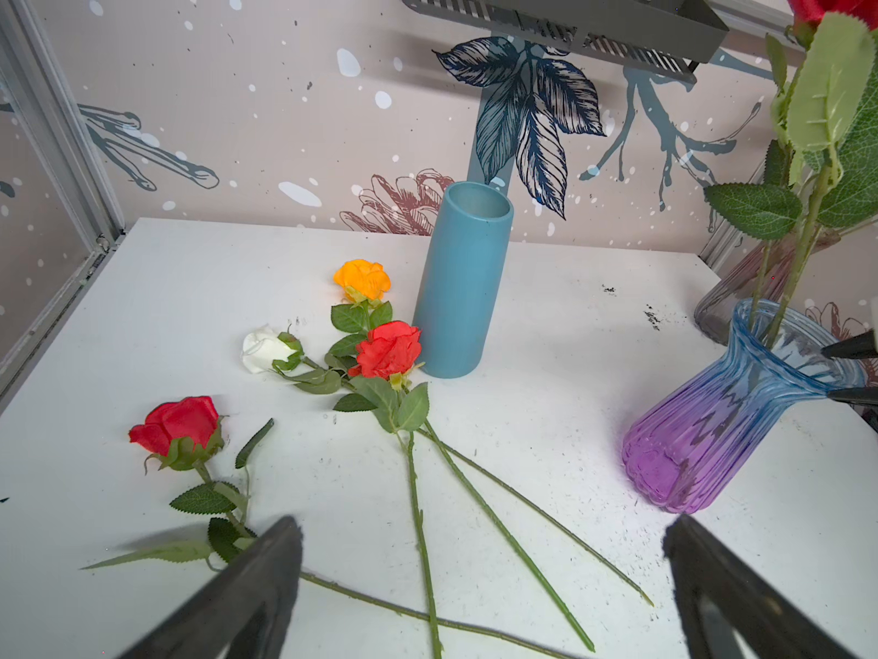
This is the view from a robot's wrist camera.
For someone standing opposite the camera and facing it, is the white rose located at column 263, row 346 to their right or left of the blue vase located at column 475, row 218? right
To push the white rose located at column 263, row 346 away from the blue vase, should I put my hand on the left or right side of the white rose located at column 263, row 346, as seen from the camera? right
